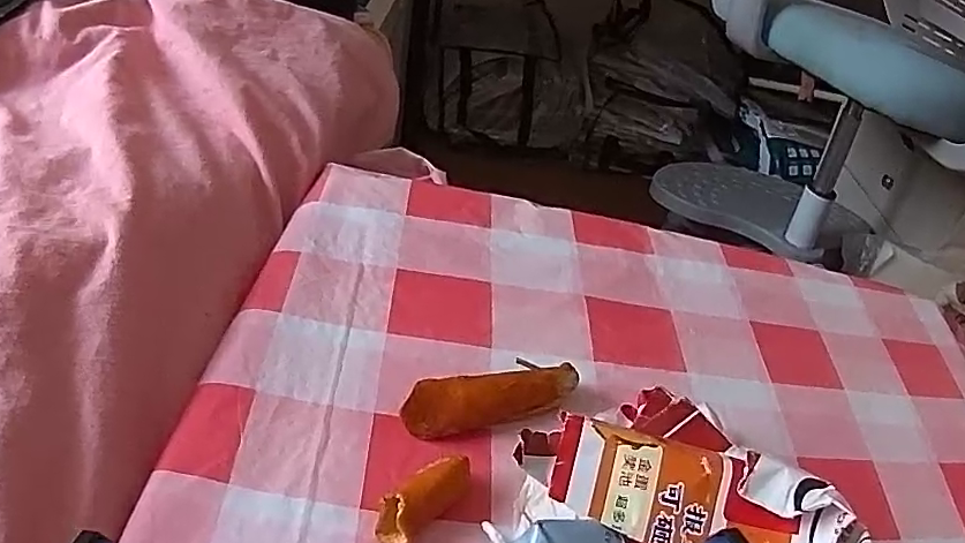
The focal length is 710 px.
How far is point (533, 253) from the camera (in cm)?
44.0
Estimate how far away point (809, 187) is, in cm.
89.2
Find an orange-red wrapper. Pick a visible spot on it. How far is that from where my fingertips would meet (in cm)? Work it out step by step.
Where the fingertips would meet: at (403, 525), depth ≈ 13.1 cm
Orange-red wrapper: at (431, 492), depth ≈ 28.5 cm
Forward = object depth − fingertip depth = 28.5 − 13.1 = 15.4 cm
Right of the fingertips ≈ 1.1 cm
Down from the fingertips ≈ 2.8 cm
Total distance = √(forward² + right² + down²) = √(15.4² + 1.1² + 2.8²) = 15.7 cm
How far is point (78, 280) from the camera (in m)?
0.319
